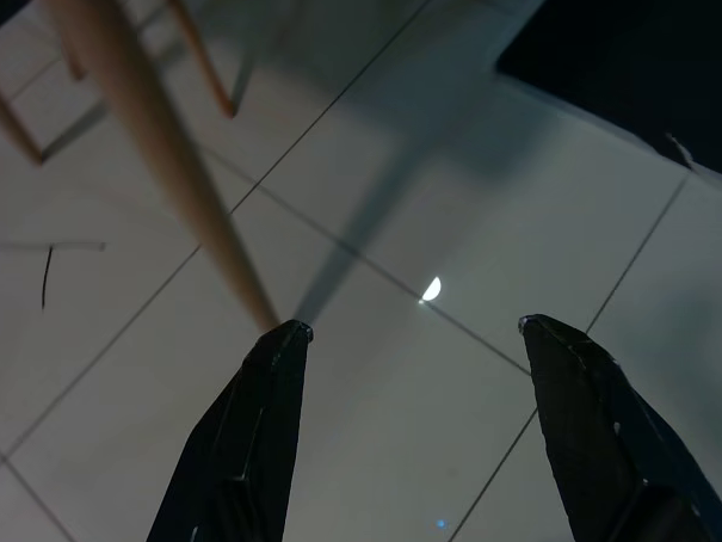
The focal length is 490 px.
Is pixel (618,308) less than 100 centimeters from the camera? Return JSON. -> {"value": true}
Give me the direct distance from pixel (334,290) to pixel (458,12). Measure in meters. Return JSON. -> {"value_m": 0.643}
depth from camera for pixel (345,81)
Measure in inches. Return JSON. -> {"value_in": 37.8}
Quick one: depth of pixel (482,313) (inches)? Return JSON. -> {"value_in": 29.5}
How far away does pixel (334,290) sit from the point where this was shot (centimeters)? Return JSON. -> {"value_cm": 80.0}
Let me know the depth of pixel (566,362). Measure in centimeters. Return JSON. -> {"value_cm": 8.9}
